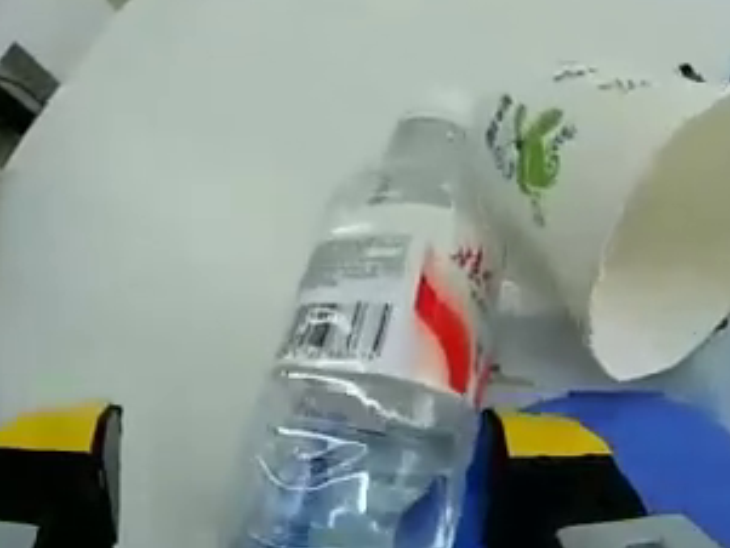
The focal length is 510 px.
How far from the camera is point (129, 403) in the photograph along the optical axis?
0.222 meters

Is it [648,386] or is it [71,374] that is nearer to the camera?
[648,386]

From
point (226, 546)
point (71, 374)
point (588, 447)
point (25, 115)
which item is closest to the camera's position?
point (588, 447)

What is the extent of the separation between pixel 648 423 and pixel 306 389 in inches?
3.76

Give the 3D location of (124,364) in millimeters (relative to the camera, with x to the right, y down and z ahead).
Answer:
(-117, 49, 234)

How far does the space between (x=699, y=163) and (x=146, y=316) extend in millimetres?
240

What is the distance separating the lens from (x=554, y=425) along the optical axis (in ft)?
0.324

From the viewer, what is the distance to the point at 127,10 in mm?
488

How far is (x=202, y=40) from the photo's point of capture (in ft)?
1.169

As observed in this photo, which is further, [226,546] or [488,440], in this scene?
[226,546]

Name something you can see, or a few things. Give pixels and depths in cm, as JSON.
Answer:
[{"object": "tipped white paper cup", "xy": [658, 217], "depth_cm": 9.7}]

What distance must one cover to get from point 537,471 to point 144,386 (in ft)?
0.629

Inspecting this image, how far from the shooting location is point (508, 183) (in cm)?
13.1

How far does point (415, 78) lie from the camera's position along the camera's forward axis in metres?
0.236

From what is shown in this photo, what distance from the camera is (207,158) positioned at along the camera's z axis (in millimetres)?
280

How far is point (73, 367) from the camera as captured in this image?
0.250 m

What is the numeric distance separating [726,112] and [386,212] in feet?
0.301

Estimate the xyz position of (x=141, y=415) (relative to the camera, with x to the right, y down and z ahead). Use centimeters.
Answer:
(-9.9, 6.9, 21.5)
